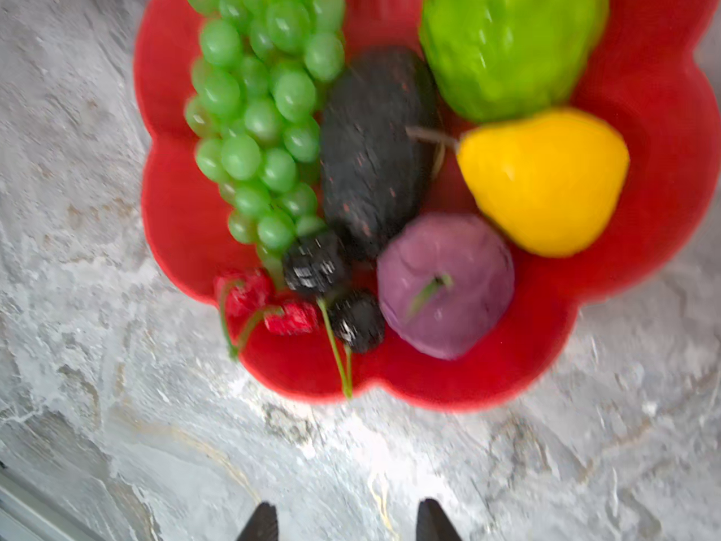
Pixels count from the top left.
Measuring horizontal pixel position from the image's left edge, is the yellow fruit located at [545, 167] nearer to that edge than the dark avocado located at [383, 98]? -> no
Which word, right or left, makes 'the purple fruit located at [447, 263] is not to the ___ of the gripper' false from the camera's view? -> right
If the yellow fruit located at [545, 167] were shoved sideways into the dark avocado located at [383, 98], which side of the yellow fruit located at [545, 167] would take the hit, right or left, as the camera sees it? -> left
